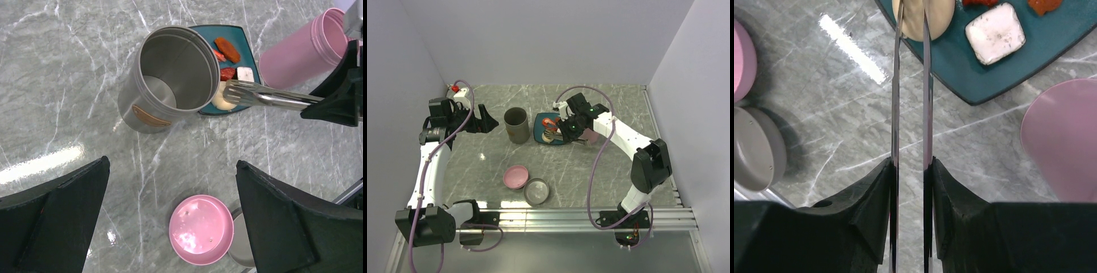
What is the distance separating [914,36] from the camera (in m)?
0.182

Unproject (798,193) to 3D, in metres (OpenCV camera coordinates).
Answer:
(-0.181, 0.087, 0.330)

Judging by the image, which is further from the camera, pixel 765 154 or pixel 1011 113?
pixel 765 154

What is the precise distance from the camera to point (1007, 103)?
0.782 ft

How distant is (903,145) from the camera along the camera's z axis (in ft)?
0.901

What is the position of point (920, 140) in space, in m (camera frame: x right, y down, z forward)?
(0.001, 0.007, 0.269)

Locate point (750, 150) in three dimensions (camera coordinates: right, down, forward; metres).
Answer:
(-0.236, 0.022, 0.308)

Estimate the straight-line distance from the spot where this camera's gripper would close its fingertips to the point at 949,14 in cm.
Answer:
12.1

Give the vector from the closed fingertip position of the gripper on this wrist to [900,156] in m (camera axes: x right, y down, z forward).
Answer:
(-0.019, 0.008, 0.132)

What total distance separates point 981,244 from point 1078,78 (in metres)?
0.249

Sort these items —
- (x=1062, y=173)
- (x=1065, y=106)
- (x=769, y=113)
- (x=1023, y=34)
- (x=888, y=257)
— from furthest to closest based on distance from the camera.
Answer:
(x=888, y=257), (x=769, y=113), (x=1062, y=173), (x=1065, y=106), (x=1023, y=34)

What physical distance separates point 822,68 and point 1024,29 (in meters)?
0.214

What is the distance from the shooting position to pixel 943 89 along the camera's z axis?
0.243 m

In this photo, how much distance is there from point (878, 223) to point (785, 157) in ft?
0.773

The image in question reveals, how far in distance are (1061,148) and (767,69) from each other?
0.354 meters

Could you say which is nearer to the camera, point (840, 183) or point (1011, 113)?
point (1011, 113)

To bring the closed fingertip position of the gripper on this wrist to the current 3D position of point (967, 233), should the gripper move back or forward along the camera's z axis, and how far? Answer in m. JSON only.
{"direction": "back", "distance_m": 0.106}

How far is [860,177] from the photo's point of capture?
302 millimetres

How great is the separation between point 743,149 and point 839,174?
0.465ft

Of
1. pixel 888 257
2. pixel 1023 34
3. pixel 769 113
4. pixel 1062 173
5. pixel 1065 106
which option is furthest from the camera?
pixel 888 257

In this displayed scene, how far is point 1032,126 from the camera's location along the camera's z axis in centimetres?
24.3

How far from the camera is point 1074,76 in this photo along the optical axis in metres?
0.219

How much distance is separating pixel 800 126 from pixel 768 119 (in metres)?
0.035

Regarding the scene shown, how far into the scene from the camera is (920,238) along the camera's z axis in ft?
1.067

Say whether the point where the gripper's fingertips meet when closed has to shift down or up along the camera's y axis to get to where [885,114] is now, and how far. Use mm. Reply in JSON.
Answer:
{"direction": "up", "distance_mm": 43}

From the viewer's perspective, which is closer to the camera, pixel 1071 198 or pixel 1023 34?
pixel 1023 34

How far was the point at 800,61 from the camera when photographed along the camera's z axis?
0.840 feet
